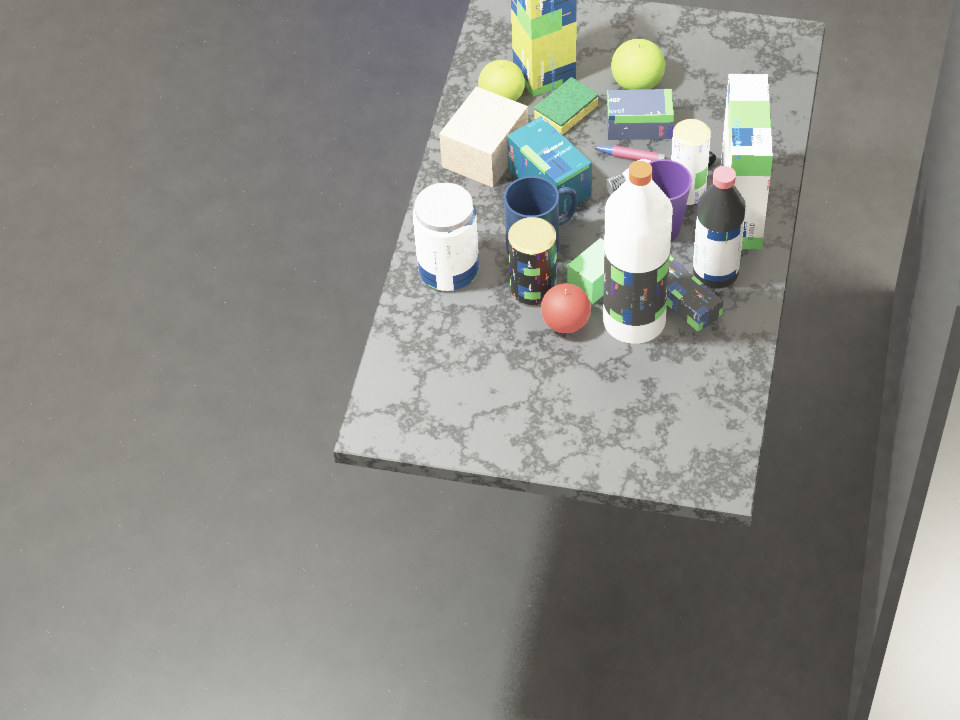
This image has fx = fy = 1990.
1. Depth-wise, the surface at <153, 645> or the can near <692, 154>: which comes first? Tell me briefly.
the can near <692, 154>
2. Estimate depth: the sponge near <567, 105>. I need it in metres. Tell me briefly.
Close to 3.01 meters.
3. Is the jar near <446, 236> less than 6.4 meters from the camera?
Yes
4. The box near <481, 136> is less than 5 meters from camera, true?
Yes
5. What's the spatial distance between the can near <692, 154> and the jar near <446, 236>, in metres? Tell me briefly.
Best guess: 0.38 meters.
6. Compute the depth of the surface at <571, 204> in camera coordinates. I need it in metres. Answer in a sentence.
I'd say 2.86 meters.
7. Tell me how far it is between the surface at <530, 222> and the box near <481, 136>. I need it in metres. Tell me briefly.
Approximately 0.23 meters.
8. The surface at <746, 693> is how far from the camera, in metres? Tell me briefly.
3.16 meters.
